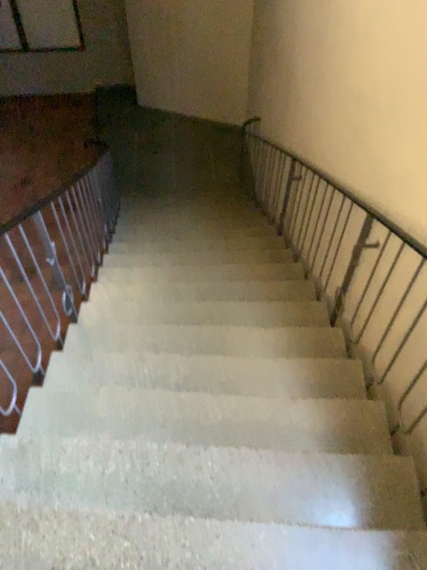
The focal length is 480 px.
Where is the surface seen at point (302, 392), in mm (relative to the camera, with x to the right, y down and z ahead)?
(435, 545, 2305)

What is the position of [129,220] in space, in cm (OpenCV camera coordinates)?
(-87, -61, 495)

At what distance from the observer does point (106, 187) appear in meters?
4.07

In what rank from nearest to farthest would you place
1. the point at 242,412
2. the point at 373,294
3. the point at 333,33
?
the point at 242,412 < the point at 373,294 < the point at 333,33

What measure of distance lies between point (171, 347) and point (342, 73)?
77.4 inches

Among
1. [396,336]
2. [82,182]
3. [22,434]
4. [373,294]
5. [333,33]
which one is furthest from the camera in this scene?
[82,182]

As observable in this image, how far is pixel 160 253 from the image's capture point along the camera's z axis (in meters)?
4.12

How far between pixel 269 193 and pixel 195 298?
2050 millimetres

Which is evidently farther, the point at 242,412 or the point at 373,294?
the point at 373,294

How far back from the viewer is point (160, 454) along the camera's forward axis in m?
1.84

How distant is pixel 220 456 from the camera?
6.04 ft

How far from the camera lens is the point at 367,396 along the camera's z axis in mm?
2336

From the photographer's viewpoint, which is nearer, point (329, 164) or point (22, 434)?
point (22, 434)

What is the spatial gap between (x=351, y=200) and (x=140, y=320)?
1.49m

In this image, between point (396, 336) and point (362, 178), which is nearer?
point (396, 336)

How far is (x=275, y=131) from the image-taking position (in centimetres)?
497

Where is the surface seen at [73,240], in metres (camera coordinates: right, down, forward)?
(-0.89, -0.25, 3.05)

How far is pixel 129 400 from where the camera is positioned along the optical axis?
2197mm

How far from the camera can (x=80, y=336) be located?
2764 mm

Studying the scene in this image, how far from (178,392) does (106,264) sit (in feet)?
6.17

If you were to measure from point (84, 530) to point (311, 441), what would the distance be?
95 cm

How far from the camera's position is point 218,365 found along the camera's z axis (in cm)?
250

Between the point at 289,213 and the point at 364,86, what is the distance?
1.75 metres
